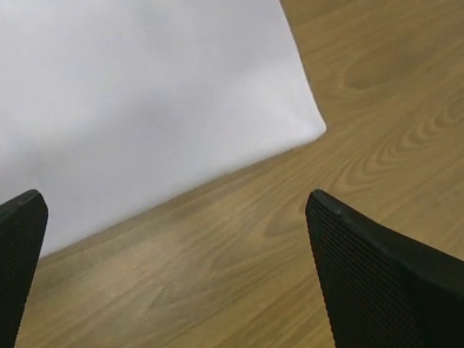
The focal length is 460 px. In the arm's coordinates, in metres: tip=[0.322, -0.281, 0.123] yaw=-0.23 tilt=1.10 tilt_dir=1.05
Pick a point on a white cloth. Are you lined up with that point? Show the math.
White cloth: at (97, 44)
Going straight down, the gripper lands at: (83, 206)
Error right in the picture ≈ 0.002 m
Error up in the picture ≈ 0.084 m
Picture right, in the arm's axes = (cos(yaw), sin(yaw)) = (cos(-0.23), sin(-0.23)) = (0.974, -0.228)
Picture up, in the arm's axes = (-sin(yaw), cos(yaw)) = (0.228, 0.974)
Move = error right · picture right + error up · picture up = 0.002 · (0.974, -0.228) + 0.084 · (0.228, 0.974) = (0.021, 0.081) m
Goal = tip + move = (0.322, -0.281) + (0.021, 0.081) = (0.343, -0.200) m
Distance to move = √(0.021² + 0.081²) = 0.084 m
Lined up (within 0.02 m)? 0.084 ≥ 0.02, so no
